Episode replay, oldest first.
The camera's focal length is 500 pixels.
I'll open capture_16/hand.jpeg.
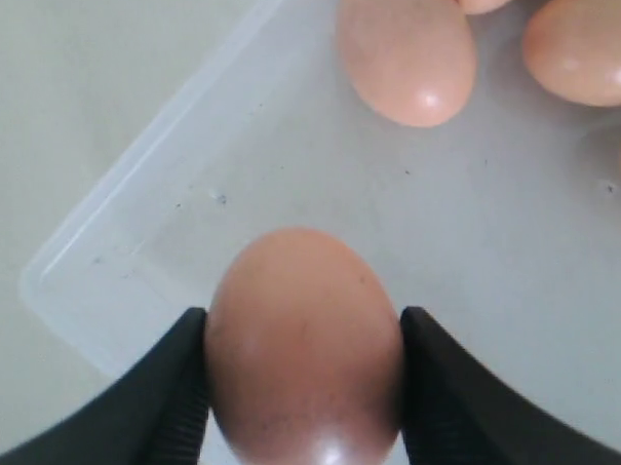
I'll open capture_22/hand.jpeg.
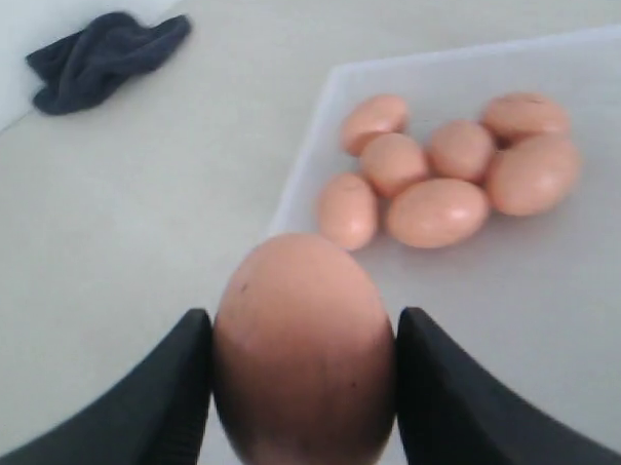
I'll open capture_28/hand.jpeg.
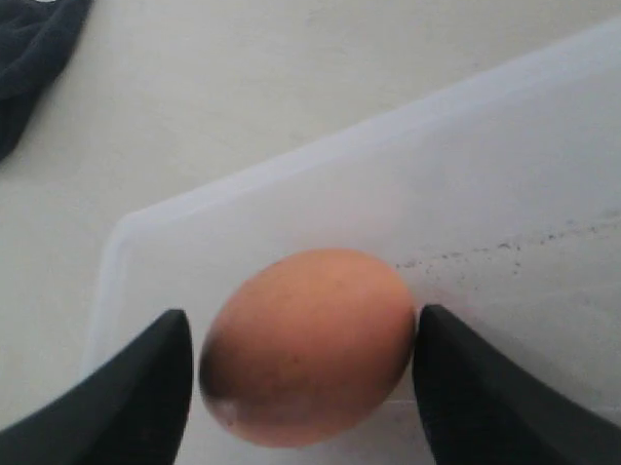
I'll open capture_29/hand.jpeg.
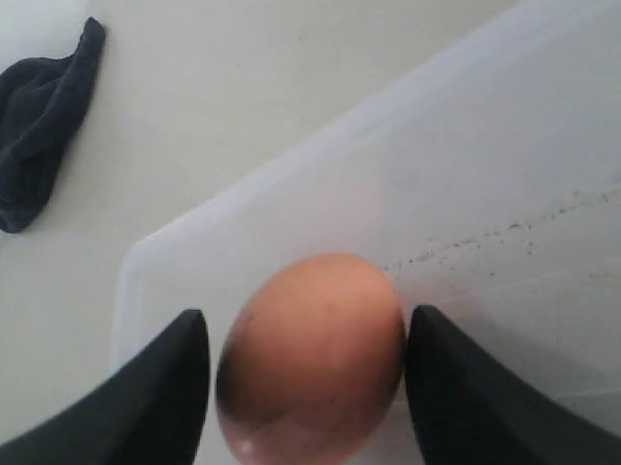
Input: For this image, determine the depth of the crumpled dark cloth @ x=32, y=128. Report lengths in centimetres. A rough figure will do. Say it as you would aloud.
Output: forty centimetres
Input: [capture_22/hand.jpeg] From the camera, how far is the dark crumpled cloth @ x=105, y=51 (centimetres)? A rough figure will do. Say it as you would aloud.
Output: fifty-eight centimetres
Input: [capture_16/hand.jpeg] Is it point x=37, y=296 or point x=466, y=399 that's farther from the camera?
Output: point x=37, y=296
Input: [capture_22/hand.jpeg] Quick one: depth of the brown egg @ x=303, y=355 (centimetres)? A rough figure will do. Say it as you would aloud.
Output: ten centimetres
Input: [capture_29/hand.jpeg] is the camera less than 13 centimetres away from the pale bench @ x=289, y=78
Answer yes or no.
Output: no
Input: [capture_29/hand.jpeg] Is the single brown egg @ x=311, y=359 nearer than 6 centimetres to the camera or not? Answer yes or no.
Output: no
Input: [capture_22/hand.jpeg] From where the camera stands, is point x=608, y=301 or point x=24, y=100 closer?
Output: point x=608, y=301
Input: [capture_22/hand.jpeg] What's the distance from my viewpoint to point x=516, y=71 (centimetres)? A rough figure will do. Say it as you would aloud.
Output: forty-one centimetres
